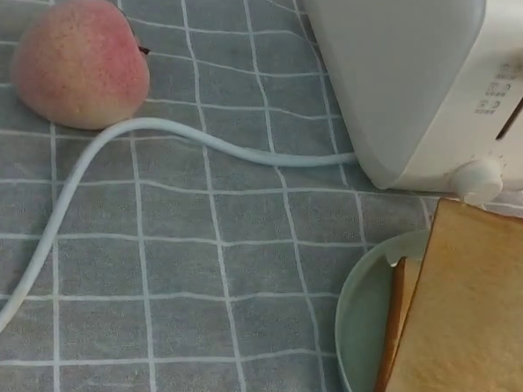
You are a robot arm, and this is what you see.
1. Is the fuzzy pink peach skinnier than 1 in? Yes or no?
no
2. Would a person carrying the bread machine at <477, 22> over to the fuzzy pink peach have to move it toward the right or the left side of the photo?
left
